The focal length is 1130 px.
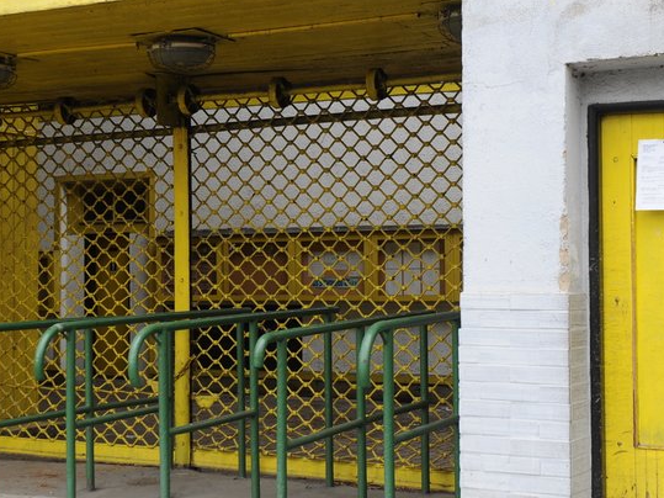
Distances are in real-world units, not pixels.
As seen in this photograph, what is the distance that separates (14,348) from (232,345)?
5.13ft

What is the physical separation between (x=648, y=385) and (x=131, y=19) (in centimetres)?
290

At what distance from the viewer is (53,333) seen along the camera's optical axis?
5332mm

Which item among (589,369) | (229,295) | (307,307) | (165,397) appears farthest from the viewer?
(229,295)

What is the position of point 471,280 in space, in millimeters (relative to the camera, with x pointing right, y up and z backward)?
(519, -118, -4269)

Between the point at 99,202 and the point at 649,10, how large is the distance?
527cm

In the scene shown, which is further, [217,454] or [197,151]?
[197,151]

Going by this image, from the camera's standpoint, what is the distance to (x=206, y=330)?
25.8 feet

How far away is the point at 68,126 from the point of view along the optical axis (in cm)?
837

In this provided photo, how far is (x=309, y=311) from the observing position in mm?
6415

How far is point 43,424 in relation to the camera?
7.97 metres

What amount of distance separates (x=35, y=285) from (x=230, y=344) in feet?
5.22

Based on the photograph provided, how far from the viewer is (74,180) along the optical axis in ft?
25.5

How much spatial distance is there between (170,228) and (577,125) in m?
4.24

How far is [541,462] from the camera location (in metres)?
4.12

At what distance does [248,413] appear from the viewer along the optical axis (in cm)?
601

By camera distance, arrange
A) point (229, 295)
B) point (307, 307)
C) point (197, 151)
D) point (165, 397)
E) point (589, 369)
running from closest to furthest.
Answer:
point (589, 369), point (165, 397), point (307, 307), point (229, 295), point (197, 151)

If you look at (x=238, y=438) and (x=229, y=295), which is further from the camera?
(x=229, y=295)

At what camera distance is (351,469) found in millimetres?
6568

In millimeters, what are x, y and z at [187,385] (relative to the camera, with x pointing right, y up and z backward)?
(-903, -852, -7044)

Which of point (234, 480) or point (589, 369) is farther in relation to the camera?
point (234, 480)

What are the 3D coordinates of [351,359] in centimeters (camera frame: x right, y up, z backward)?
(13, -75, -772)

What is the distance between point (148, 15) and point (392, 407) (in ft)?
7.13
